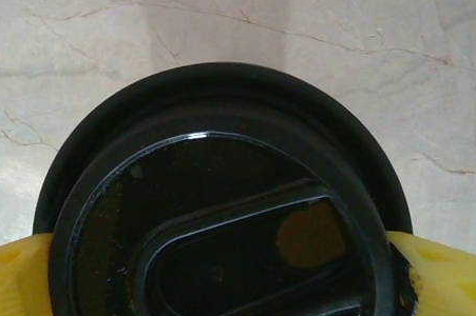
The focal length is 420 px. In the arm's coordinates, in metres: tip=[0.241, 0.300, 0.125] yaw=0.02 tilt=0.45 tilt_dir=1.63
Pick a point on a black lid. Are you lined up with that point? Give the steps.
Black lid: pixel (216, 238)
Spot straight below the gripper: (218, 257)
Offset right in the image: about 0.000 m
Offset up in the image: about 0.006 m
Image right, in the arm's axes = (cos(yaw), sin(yaw)) = (cos(0.02), sin(0.02)) = (1.000, 0.020)
Image up, in the arm's axes = (-sin(yaw), cos(yaw)) = (-0.020, 1.000)
Move = offset right * image right + offset up * image up = 0.000 * (1.000, 0.020) + 0.006 * (-0.020, 1.000) = (0.000, 0.006) m
Goal = tip + move = (0.241, 0.300) + (0.000, 0.006) = (0.241, 0.306) m
Distance to move = sqrt(0.000^2 + 0.006^2) = 0.006 m
Lined up (within 0.02 m)? 0.006 < 0.02, so yes
